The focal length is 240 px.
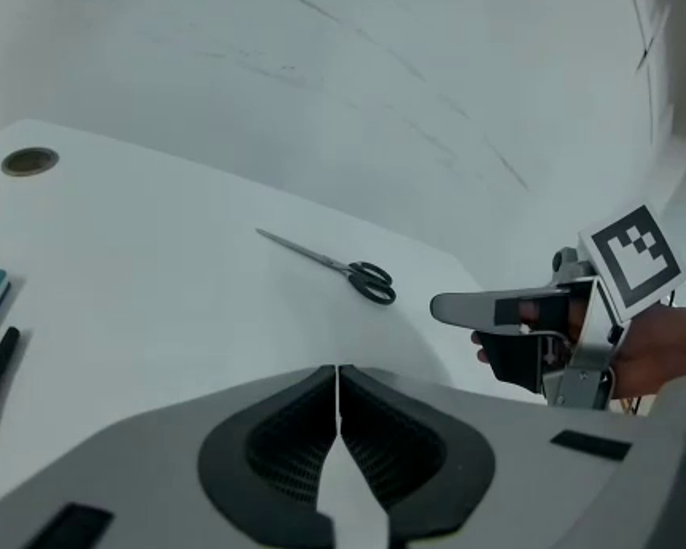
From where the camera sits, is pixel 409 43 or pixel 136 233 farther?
pixel 409 43

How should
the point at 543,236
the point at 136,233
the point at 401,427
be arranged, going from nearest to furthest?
1. the point at 401,427
2. the point at 136,233
3. the point at 543,236

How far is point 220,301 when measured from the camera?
17.1cm

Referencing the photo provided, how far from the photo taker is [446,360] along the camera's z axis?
0.27 metres

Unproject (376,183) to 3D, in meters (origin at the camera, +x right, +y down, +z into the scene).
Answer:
(0.089, -0.237, 0.598)

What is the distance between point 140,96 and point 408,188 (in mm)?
676

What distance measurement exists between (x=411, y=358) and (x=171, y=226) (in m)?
0.27

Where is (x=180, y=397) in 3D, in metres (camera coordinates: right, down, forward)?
(-0.090, 0.072, 0.114)

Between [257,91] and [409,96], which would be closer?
[257,91]

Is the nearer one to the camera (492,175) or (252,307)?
(252,307)

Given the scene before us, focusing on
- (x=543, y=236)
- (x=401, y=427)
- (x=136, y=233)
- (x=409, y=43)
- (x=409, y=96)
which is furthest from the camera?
(x=543, y=236)

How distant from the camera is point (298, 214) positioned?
12.88 inches

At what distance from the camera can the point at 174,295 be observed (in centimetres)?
15.2

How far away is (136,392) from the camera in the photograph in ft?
0.33

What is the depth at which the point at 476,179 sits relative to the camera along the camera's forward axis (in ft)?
2.22

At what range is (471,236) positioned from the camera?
0.86 metres

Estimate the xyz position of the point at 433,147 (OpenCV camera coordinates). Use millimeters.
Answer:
(244, -333, 563)

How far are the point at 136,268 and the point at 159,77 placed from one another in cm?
44.0

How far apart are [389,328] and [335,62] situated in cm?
49.9

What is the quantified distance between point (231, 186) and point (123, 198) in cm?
13.8

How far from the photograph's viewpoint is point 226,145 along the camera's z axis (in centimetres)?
43.1

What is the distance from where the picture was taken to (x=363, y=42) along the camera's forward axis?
35.5cm

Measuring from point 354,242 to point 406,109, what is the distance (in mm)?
384
